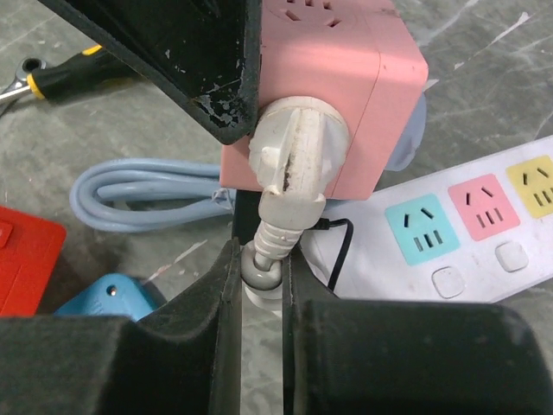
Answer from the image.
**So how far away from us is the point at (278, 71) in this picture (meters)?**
0.11 meters.

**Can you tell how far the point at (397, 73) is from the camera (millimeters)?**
107 millimeters.

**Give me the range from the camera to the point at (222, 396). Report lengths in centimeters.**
7 centimeters.

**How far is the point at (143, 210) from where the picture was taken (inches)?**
10 inches.

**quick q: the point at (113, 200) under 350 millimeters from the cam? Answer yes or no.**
Yes.

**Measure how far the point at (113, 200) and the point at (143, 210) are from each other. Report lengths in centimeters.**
2 centimeters.

